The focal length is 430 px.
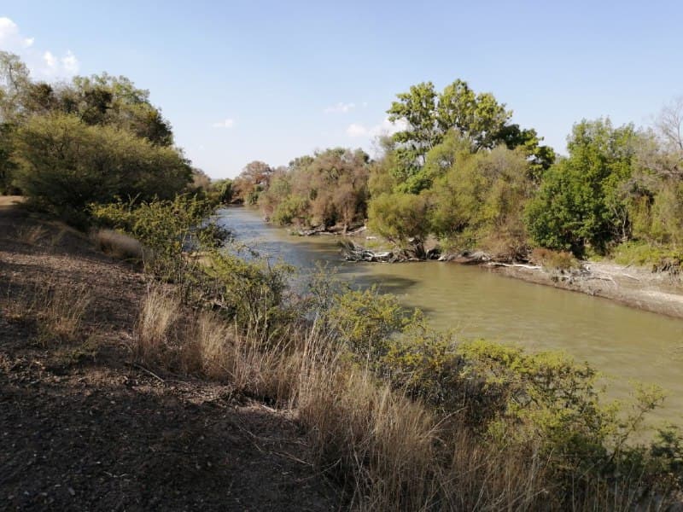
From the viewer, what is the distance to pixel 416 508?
3137 millimetres

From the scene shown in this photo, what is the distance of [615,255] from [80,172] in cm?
2452

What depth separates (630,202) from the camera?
19.9m

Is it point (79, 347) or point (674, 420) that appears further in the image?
point (674, 420)

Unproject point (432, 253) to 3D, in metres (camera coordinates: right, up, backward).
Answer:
(5.99, 0.20, -28.14)

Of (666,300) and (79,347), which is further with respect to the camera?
(666,300)

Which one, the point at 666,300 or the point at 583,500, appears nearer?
the point at 583,500

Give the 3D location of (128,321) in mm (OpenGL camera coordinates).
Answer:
(-3299, -1011, -6613)

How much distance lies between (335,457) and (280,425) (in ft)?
2.38

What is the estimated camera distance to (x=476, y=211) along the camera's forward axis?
26.9 m

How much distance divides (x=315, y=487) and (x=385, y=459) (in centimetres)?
58

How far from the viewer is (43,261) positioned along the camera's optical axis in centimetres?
965

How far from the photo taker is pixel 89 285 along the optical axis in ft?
27.5

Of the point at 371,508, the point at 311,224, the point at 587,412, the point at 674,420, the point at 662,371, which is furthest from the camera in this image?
the point at 311,224

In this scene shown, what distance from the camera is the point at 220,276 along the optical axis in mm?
7754

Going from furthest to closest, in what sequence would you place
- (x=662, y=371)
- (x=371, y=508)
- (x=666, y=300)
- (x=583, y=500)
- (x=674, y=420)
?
1. (x=666, y=300)
2. (x=662, y=371)
3. (x=674, y=420)
4. (x=583, y=500)
5. (x=371, y=508)

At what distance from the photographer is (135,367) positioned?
466 centimetres

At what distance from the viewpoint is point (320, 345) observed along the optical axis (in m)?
5.05

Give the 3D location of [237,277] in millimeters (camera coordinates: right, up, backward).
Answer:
(-1792, -376, -7379)

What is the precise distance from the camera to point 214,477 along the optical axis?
312 centimetres

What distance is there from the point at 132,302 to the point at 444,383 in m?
5.91

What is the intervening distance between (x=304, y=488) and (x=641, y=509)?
3.01 m

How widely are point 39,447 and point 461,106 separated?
41773 mm
